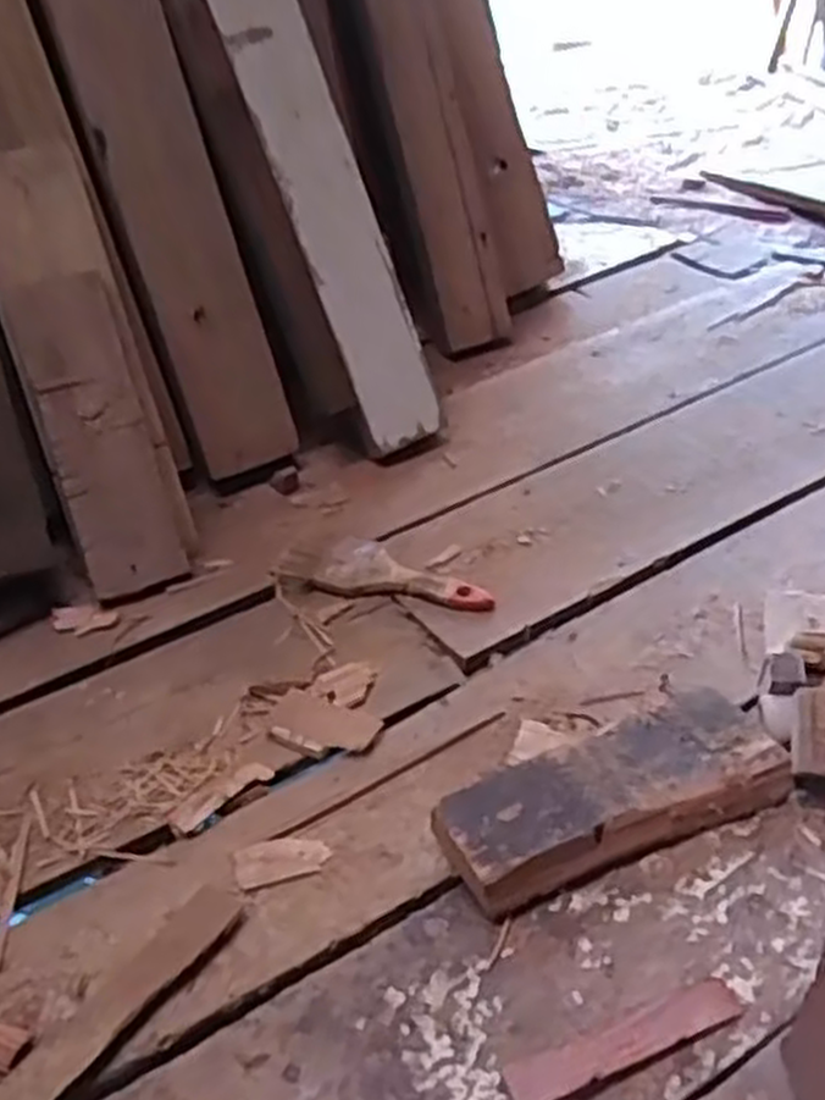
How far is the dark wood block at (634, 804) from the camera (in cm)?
64.1
